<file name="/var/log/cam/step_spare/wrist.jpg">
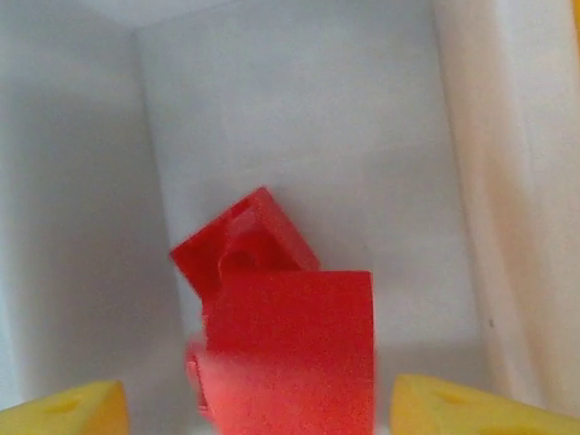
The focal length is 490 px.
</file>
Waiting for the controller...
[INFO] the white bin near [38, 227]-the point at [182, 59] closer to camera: the white bin near [38, 227]
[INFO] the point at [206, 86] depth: 16.5 centimeters
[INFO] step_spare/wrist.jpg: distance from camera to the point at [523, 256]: 8.7 centimeters
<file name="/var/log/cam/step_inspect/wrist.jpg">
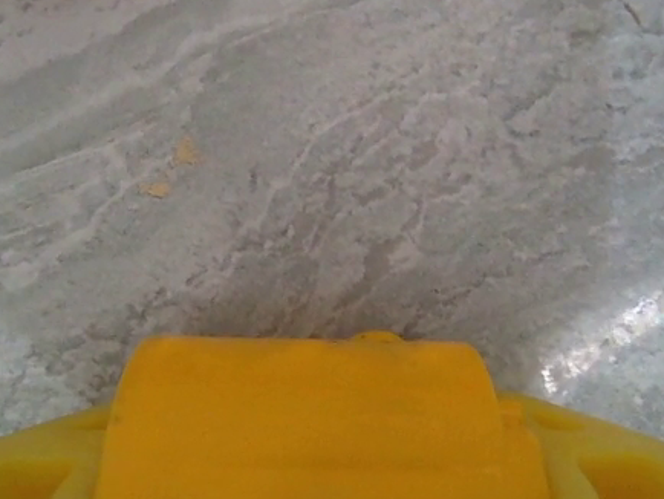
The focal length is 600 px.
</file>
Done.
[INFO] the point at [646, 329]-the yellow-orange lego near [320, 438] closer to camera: the yellow-orange lego near [320, 438]
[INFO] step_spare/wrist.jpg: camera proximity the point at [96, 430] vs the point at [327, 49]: the point at [96, 430]
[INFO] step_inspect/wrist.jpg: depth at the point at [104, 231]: 9.4 centimeters
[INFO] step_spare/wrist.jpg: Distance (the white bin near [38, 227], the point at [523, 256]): 10.1 centimeters
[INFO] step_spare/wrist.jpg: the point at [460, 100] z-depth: 13.0 centimeters
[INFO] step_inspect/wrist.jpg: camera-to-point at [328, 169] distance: 9.5 centimeters
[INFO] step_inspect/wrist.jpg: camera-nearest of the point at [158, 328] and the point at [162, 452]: the point at [162, 452]
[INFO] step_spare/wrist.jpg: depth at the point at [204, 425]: 16.9 centimeters
